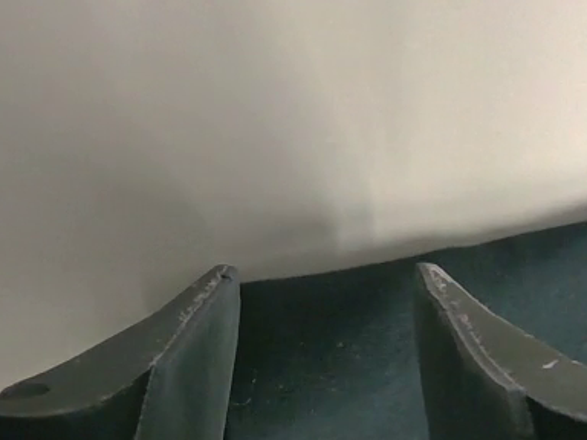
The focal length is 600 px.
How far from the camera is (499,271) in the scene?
18.5 centimetres

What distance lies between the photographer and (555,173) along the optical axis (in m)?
0.190

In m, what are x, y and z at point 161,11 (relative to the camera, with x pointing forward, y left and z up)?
(0.134, 0.030, 0.047)

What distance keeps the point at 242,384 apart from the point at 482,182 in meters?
0.092

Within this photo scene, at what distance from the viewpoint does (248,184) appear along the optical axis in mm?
151

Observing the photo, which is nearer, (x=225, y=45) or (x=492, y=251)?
(x=225, y=45)

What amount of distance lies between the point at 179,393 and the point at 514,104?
135mm

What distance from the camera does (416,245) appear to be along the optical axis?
0.174m

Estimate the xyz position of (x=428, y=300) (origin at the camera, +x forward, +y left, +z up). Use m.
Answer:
(0.127, -0.029, -0.017)

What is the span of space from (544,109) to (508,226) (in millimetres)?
39

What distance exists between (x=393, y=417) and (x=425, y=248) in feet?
0.168

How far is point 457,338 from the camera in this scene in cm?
9.7

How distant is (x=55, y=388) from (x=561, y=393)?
0.203 feet

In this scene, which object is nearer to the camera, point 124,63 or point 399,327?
point 124,63

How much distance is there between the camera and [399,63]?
160 millimetres

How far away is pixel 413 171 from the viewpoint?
169 millimetres

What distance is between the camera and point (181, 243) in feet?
0.484

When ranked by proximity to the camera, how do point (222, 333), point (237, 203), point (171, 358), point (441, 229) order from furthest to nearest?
1. point (441, 229)
2. point (237, 203)
3. point (222, 333)
4. point (171, 358)

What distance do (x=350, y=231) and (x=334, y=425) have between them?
0.055m

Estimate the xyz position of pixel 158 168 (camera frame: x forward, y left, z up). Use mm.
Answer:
(142, 32, 12)

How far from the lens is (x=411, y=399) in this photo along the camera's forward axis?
0.584ft

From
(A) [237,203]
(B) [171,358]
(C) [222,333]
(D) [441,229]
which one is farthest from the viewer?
(D) [441,229]

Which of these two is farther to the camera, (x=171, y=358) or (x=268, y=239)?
(x=268, y=239)
